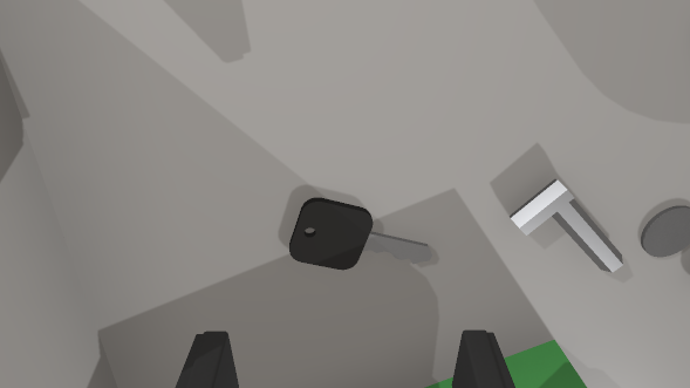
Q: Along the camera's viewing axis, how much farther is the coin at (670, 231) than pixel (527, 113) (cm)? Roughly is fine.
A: 3 cm
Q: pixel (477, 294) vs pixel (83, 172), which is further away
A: pixel (477, 294)
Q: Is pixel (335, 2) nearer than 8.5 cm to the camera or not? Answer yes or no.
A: no
